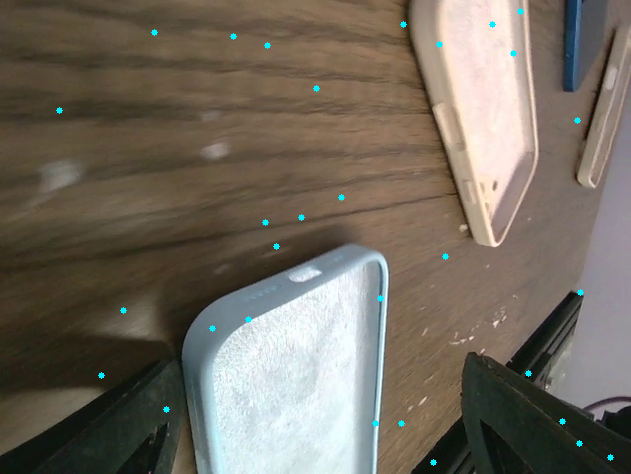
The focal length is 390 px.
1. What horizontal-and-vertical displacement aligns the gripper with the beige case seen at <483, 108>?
right by 80 mm; up by 51 mm
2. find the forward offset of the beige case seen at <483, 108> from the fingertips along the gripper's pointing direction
about 128 mm
